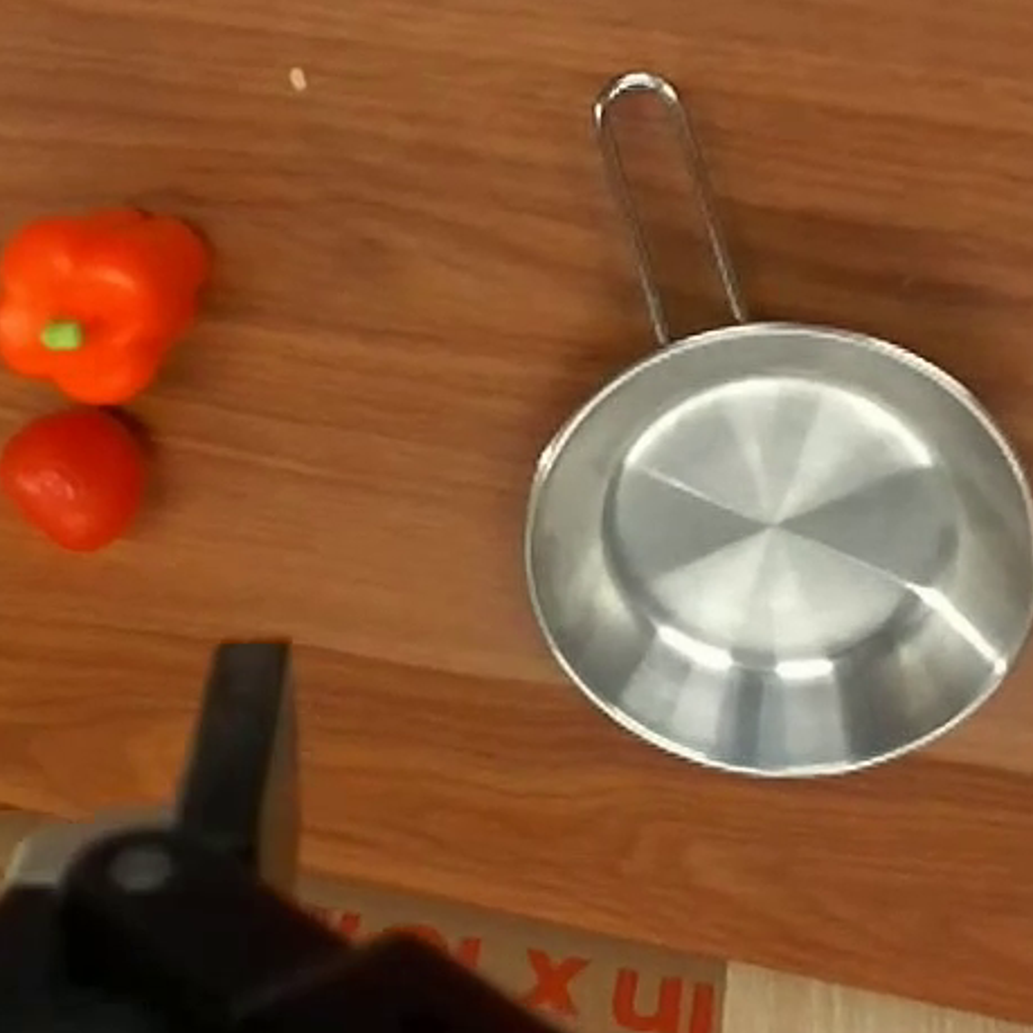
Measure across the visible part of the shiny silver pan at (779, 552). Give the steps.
True size ~ 12.0 cm
Edge pixels: (543, 638), (856, 334)
Size in the image = sqrt((856 - 543)**2 + (638 - 334)**2) = 436 px
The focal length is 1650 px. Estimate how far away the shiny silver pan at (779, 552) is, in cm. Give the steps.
Depth = focal length * true size / size in the image = 1650 * 12.0 / 436 = 45.4 cm
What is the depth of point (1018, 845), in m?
0.49
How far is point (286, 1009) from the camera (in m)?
0.09
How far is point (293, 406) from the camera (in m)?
0.48
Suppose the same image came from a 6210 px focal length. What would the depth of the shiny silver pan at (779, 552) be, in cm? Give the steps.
Depth = focal length * true size / size in the image = 6210 * 12.0 / 436 = 170.9 cm
